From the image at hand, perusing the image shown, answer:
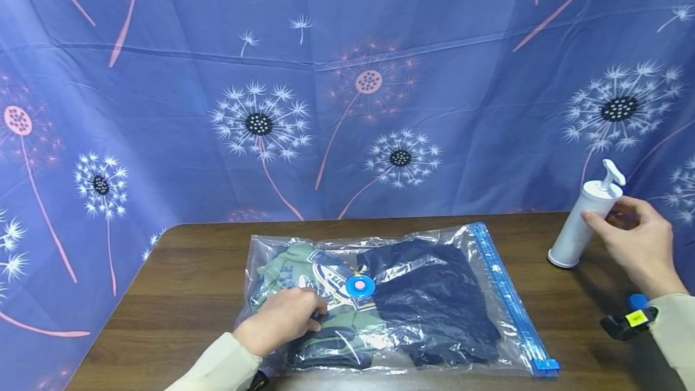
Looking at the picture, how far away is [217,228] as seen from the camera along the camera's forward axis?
78.1cm

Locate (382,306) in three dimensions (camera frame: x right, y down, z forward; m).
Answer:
(0.059, 0.207, 0.563)

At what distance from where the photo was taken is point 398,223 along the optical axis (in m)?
0.79

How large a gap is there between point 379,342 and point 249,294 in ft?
0.82

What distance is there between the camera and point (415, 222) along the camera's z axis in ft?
2.58

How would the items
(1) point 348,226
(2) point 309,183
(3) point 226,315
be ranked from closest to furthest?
(3) point 226,315 < (2) point 309,183 < (1) point 348,226

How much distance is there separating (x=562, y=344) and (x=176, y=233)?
80.0cm

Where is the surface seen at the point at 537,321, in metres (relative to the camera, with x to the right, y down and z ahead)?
(0.313, 0.231, 0.568)

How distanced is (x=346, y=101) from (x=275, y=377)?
489mm

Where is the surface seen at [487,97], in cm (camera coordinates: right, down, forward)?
(23.6, -18.4, 57.2)

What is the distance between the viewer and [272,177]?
68.0 centimetres

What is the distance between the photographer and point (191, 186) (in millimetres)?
697

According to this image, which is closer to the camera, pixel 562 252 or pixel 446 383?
pixel 446 383

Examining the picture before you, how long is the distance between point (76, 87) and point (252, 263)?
454mm

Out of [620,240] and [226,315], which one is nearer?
[620,240]

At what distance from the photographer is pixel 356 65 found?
510 mm

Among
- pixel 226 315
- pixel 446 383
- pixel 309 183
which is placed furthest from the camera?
pixel 309 183

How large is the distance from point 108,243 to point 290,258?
1.104 feet

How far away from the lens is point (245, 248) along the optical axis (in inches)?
28.33

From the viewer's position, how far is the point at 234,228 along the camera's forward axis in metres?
0.78

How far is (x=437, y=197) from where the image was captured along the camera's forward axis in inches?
29.01

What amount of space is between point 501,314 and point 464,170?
302 millimetres

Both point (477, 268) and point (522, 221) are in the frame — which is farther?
point (522, 221)
